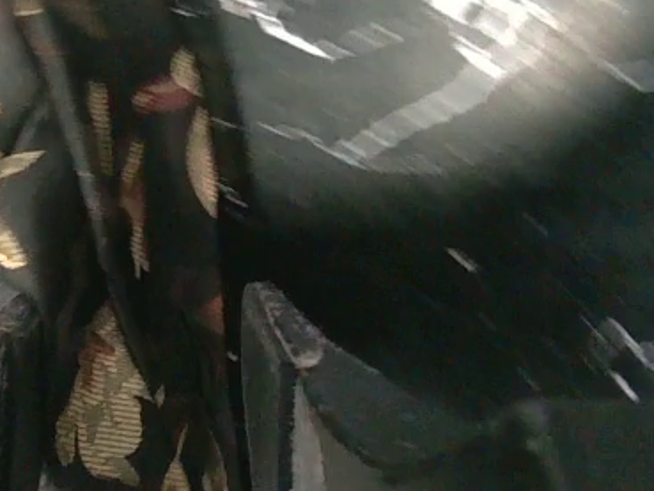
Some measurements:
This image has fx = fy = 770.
distance from the fabric @ (144, 199) to the surface at (6, 172) is roughly 1.0 inches
distance from the surface at (109, 217) to the surface at (204, 68) is roughly 1.4 inches
distance from the surface at (132, 280) to the surface at (277, 181) is roughly 1.3 inches
distance from the surface at (397, 201) to the surface at (511, 160) is roughly 0.8 inches
Measured from the camera, the fabric @ (144, 199) is 5.5 inches away.
Along the camera's viewing axis, the surface at (511, 160) is 4.8 inches out.
From the look of it, the surface at (109, 217) is 5.3 inches from the camera.
From the lens, the surface at (6, 172) is about 5.0 inches away.
